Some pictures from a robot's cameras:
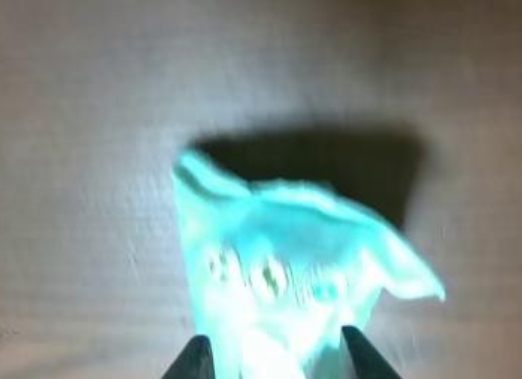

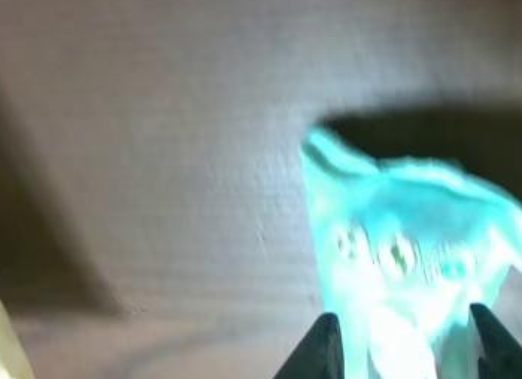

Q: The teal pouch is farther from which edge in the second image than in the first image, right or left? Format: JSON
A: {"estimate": "left"}
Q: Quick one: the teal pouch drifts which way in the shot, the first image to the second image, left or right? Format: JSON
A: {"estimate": "right"}
